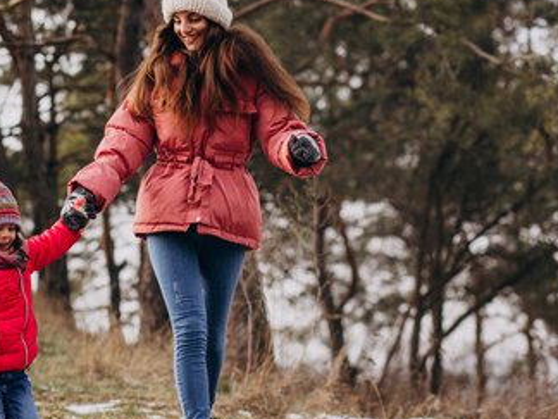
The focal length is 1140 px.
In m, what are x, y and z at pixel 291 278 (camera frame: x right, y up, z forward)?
(0.10, -0.52, 8.71)

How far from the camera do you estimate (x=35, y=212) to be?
17.0m

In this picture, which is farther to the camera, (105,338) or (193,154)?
(105,338)

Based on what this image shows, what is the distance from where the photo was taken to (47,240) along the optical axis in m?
4.49

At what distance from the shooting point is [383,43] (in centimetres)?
1713

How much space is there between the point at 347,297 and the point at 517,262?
4102mm

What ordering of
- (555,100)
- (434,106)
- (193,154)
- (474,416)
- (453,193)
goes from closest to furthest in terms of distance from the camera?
(193,154), (474,416), (555,100), (434,106), (453,193)

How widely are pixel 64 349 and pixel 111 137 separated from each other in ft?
21.8

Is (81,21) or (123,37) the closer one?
(123,37)

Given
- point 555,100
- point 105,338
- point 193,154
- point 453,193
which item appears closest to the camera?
point 193,154

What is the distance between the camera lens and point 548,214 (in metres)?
20.8

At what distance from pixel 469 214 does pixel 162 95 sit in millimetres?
16849

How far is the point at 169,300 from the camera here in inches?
182

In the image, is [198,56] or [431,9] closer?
[198,56]

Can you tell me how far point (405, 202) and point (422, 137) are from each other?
3017 millimetres

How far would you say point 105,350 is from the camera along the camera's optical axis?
9718 millimetres

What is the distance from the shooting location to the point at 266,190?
17.2 m

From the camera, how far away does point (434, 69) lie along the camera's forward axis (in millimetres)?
15319

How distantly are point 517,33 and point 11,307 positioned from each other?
14.5 m

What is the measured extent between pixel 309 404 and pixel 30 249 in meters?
3.49

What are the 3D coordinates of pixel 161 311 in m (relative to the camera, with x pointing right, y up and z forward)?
(-1.31, -1.13, 12.66)

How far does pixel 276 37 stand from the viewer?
17.9 meters

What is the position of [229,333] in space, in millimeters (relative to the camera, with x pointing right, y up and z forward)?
(-456, -1149, 10571)
